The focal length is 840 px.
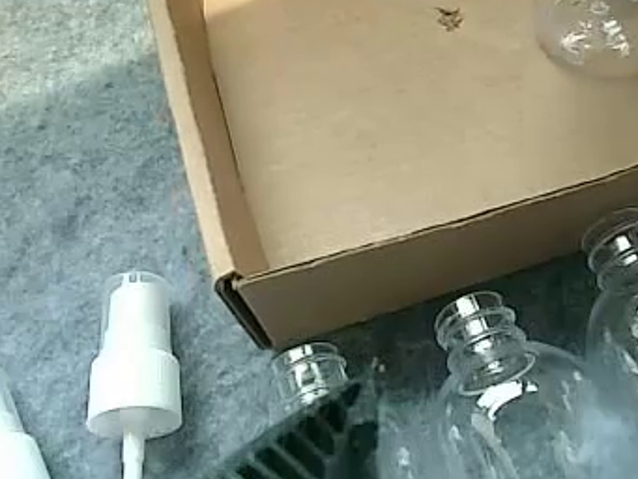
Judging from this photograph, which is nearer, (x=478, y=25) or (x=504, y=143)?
(x=504, y=143)

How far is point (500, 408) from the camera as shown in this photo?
0.190 meters

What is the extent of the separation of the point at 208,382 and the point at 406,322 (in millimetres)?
55

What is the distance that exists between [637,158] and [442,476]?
0.104 m

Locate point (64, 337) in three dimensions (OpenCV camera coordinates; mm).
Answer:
(-71, 28, 245)

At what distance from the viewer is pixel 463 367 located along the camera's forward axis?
0.636ft

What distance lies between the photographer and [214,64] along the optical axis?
10.96 inches

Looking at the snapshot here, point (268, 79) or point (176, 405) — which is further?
point (268, 79)

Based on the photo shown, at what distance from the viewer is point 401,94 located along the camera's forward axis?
0.846ft

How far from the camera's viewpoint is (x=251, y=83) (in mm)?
271

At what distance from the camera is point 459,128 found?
247mm

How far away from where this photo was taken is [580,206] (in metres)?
0.197

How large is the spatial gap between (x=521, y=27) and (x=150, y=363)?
0.493 feet

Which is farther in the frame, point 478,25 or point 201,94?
point 478,25

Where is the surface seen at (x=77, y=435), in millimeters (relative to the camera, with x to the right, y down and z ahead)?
(-63, 52, 230)

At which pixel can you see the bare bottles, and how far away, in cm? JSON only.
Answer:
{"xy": [507, 408], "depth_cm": 18.6}

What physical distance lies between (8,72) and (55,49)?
0.017m

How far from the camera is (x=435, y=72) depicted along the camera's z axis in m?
0.260
